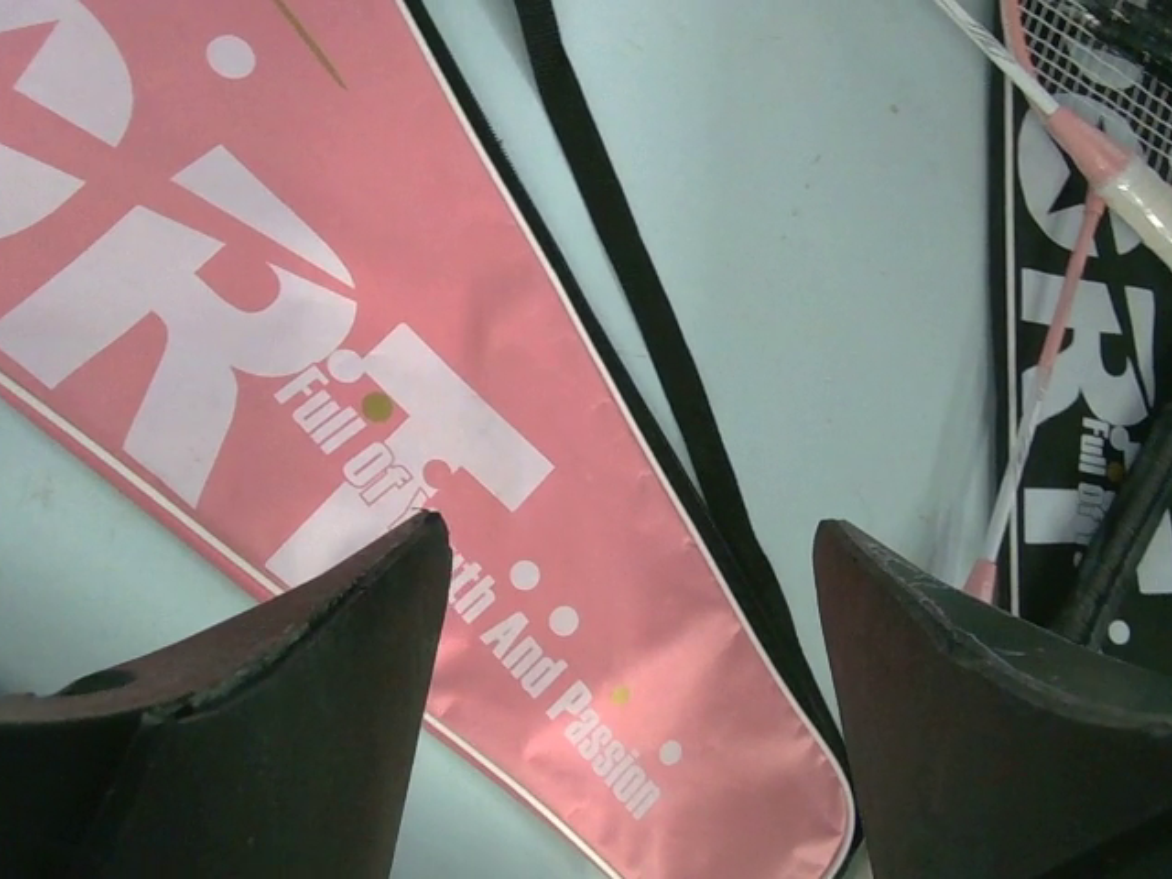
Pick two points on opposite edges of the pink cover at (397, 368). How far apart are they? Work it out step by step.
Real size ≈ 17.2 cm
Edge pixels: (236, 575), (517, 216)
Size in pixels = √((517 - 236)² + (575 - 216)²) = 456 px
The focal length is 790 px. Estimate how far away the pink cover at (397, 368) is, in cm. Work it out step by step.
Distance from the camera = focal length × real size / size in pixels = 790 × 17.2 / 456 = 29.8 cm
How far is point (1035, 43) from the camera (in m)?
0.423
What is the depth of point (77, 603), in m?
0.274
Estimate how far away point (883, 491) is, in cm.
39.5
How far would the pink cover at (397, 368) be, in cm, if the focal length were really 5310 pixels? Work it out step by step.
Distance from the camera = focal length × real size / size in pixels = 5310 × 17.2 / 456 = 200.3 cm
